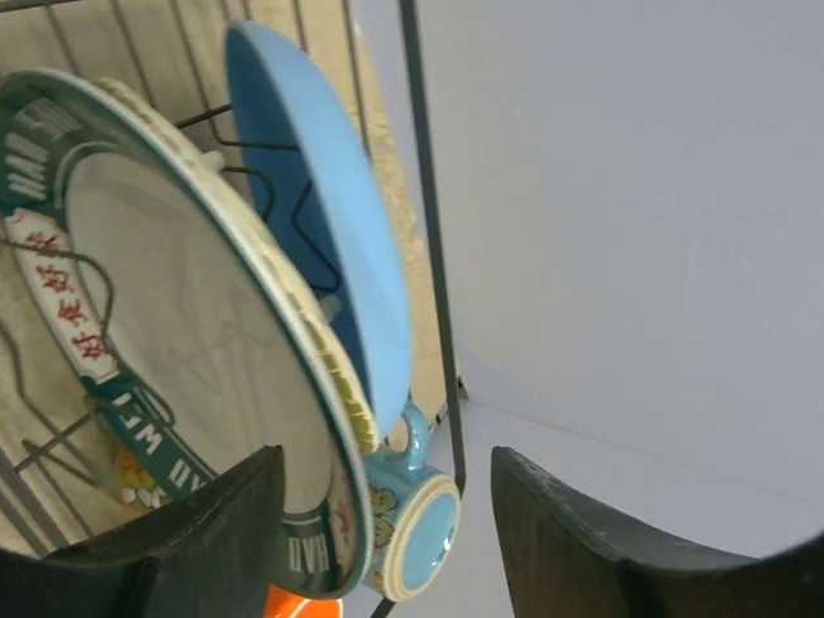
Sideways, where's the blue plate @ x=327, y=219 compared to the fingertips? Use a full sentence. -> Centering the tool tip on the blue plate @ x=327, y=219 calls for a sideways translation of 1.8 centimetres to the left.
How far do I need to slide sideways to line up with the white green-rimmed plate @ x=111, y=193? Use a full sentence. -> The arm's lateral step to align the jaws with the white green-rimmed plate @ x=111, y=193 is 9.1 centimetres to the left.
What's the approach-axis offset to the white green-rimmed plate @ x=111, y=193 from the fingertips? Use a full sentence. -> The gripper's remaining advance to be level with the white green-rimmed plate @ x=111, y=193 is 8.1 centimetres.
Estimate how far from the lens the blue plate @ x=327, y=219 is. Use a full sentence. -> Along the camera's viewing axis, the blue plate @ x=327, y=219 is 17.7 centimetres out.
